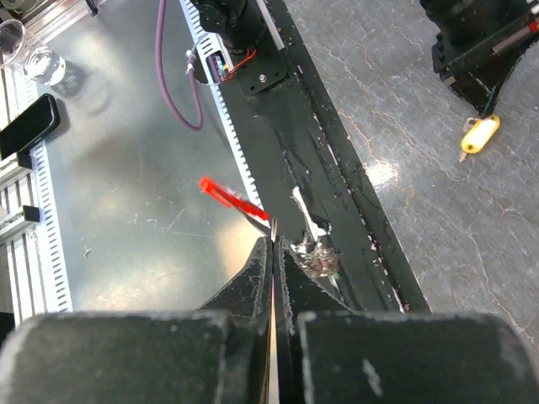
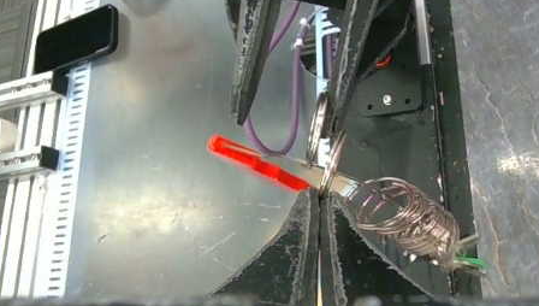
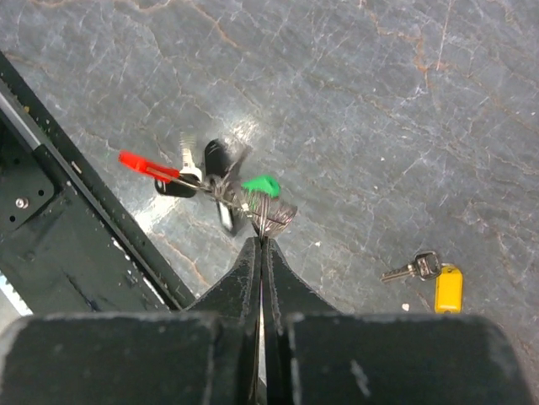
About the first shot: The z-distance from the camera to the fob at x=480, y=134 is 39.5 centimeters.
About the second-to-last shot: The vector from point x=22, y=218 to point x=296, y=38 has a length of 44.2 centimeters.
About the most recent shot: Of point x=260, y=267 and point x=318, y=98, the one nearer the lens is point x=260, y=267.
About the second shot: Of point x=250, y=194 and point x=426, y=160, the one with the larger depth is point x=250, y=194.
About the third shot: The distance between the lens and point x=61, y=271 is 35.6 centimeters.
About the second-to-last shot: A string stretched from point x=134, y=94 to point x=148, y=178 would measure 12.3 centimeters.
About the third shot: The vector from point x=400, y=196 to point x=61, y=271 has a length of 33.5 centimeters.
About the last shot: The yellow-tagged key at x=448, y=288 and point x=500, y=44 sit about 22.1 centimeters from each other.
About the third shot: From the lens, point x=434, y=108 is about 32.5 centimeters away.
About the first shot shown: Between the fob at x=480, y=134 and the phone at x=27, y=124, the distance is 74.4 centimeters.
